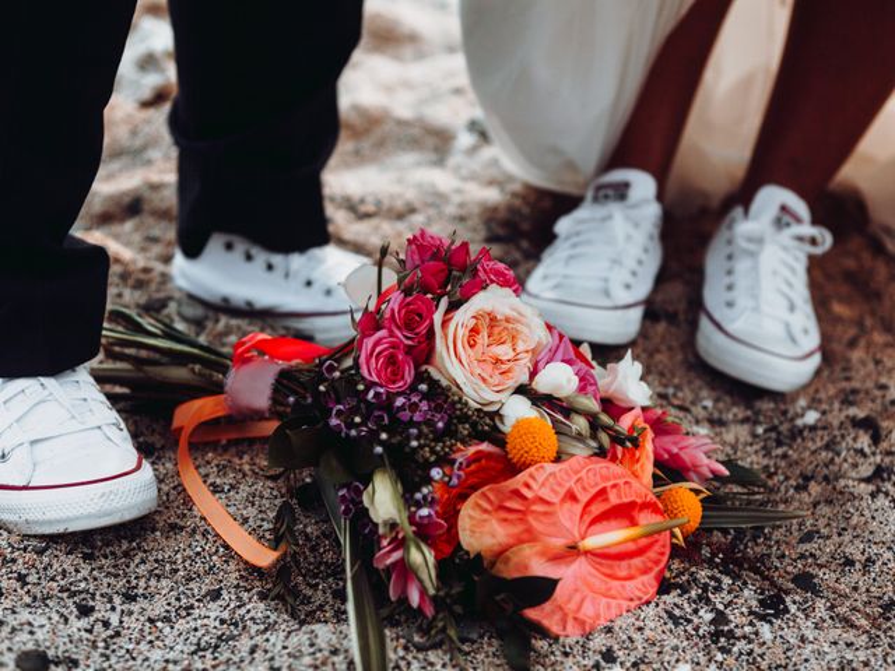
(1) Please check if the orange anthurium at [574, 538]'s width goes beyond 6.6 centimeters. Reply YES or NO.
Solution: YES.
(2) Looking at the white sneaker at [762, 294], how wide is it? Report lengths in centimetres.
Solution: ~9.2 centimeters.
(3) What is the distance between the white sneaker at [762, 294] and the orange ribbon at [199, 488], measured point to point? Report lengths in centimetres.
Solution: ~50.6 centimeters.
